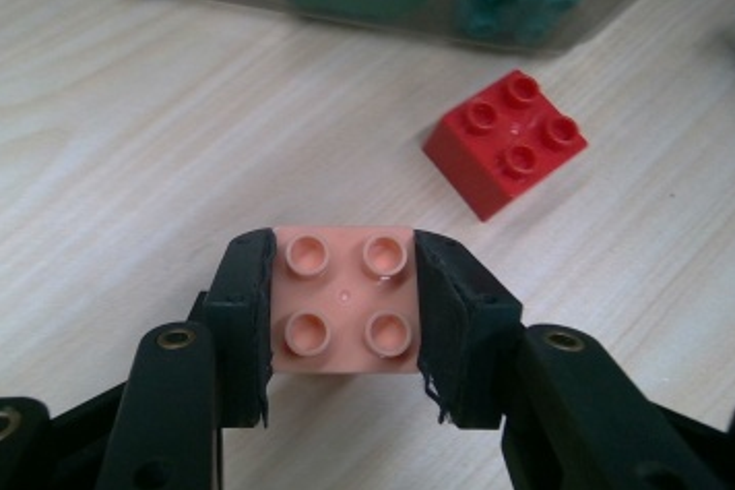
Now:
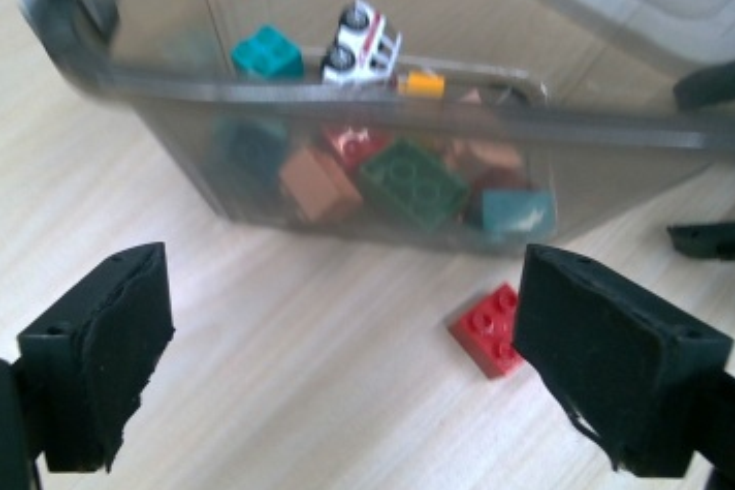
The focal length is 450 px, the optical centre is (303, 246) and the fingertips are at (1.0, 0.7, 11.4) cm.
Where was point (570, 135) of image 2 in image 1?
out of view
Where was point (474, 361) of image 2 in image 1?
[460, 194]
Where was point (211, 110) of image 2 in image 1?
out of view
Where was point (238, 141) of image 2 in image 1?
out of view
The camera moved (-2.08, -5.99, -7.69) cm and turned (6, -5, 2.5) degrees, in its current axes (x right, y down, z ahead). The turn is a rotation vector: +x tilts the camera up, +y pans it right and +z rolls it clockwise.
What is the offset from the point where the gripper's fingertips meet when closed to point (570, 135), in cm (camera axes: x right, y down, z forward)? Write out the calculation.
Same point in image 1: out of view, so can't triangulate
Depth by eye ≈ 11.6 cm
Right of the camera = (x - centre x) · depth / focal length = (570 - 303) · 11.6 / 450 = 6.9 cm
Down from the camera = (y - centre y) · depth / focal length = (135 - 246) · 11.6 / 450 = -2.9 cm
From the fingertips = (right, down, depth) - fingertips = (6.9, -2.9, 11.6) - (1.0, 0.7, 11.4) = (5.9, -3.6, 0.2) cm
Would the fingertips close on that exact spot? no
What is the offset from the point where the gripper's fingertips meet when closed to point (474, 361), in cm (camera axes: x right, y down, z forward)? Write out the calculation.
Same point in image 1: (460, 194)
Lens distortion: small
With the camera's turn undone = (460, 194) rotated by (-6, 5, -2.5) degrees = (503, 233)
Disparity in y = 233 - 361 = -128 px
Pixels from centre = 233 - 246 = -13 px
Depth = (focal length · move down - pixels from centre · move ahead) / disparity = (450 · (-5.99) - (-13) · (-7.69)) / (-128) = (-2695.5 - 99.97) / (-128) = -2795.47 / (-128) = 21.8 cm
Right of the camera = (x - centre x) · depth / focal length = (474 - 303) · 21.8 / 450 = 8.3 cm
Down from the camera = (y - centre y) · depth / focal length = (361 - 246) · 21.8 / 450 = 5.6 cm
From the fingertips = (right, down, depth) - fingertips = (8.3, 5.6, 21.8) - (1.0, 0.7, 11.4) = (7.3, 4.9, 10.4) cm
Would the fingertips close on that exact spot? no
